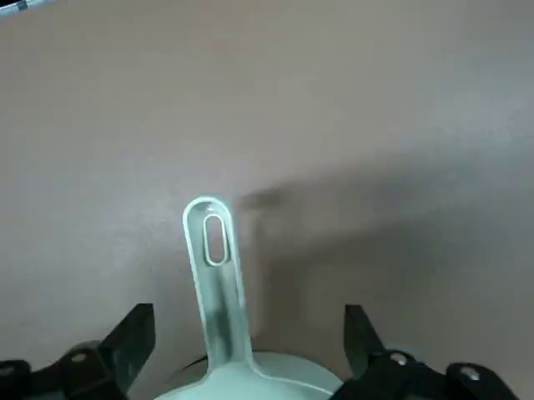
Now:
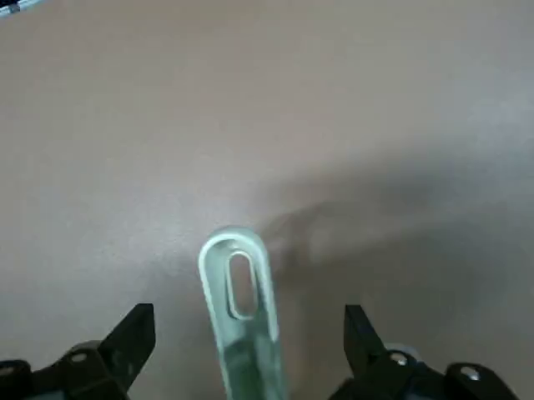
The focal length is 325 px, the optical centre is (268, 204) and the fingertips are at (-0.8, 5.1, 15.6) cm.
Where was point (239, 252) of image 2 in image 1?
[214, 214]
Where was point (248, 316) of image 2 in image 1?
[219, 263]
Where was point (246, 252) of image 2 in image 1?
[219, 215]
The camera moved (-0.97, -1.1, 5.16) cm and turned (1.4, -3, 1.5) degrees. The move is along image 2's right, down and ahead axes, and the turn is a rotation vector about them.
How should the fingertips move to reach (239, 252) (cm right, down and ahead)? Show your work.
In image 1: (214, 214)
Lens distortion: small
Corrected for the turn = (214, 214) rotated by (-1.4, 3, -1.5) degrees = (232, 223)
Parallax in y = 223 − 252 = -29 px
Pixels from centre = 223 − 204 = 19 px
Depth = (focal length × move down − pixels from centre × move ahead) / parallax = (325 × (-1.1) − 19 × 5.16) / (-29) = (-357.5 − 98.04) / (-29) = -455.54 / (-29) = 15.7 cm
Right of the camera = (x − centre x) × depth / focal length = (239 − 268) × 15.7 / 325 = -1.4 cm
Down from the camera = (y − centre y) × depth / focal length = (252 − 204) × 15.7 / 325 = 2.3 cm
From the fingertips = (right, down, depth) − fingertips = (-1.4, 2.3, 15.7) − (-0.8, 5.1, 15.6) = (-0.6, -2.8, 0.1) cm
If I closed now, would that point be between the fingertips? no
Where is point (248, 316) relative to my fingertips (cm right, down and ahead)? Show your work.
In image 1: (219, 263)
Lens distortion: small
Corrected for the turn = (219, 263) rotated by (-1.4, 3, -1.5) degrees = (238, 272)
Parallax in y = 272 − 316 = -44 px
Pixels from centre = 272 − 204 = 68 px
Depth = (focal length × move down − pixels from centre × move ahead) / parallax = (325 × (-1.1) − 68 × 5.16) / (-44) = (-357.5 − 350.88) / (-44) = -708.38 / (-44) = 16.1 cm
Right of the camera = (x − centre x) × depth / focal length = (248 − 268) × 16.1 / 325 = -1.0 cm
Down from the camera = (y − centre y) × depth / focal length = (316 − 204) × 16.1 / 325 = 5.5 cm
From the fingertips = (right, down, depth) − fingertips = (-1.0, 5.5, 16.1) − (-0.8, 5.1, 15.6) = (-0.2, 0.4, 0.5) cm
If I closed now, would that point be between the fingertips? yes
